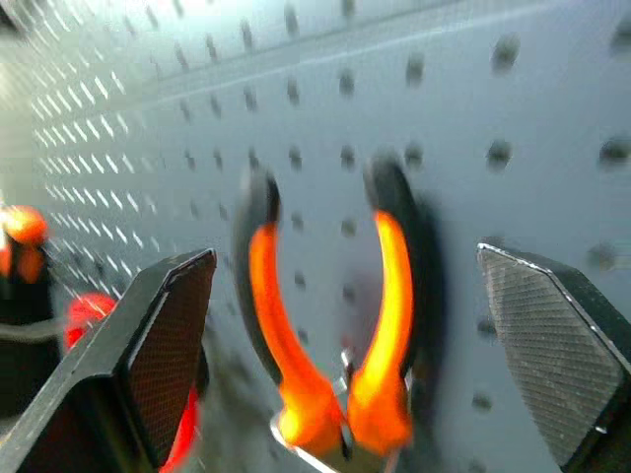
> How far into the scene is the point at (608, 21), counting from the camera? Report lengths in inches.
3.8
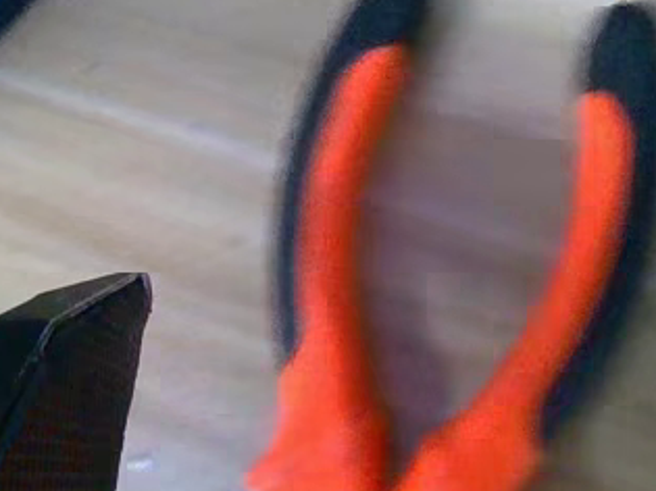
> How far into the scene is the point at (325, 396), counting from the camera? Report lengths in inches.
5.0
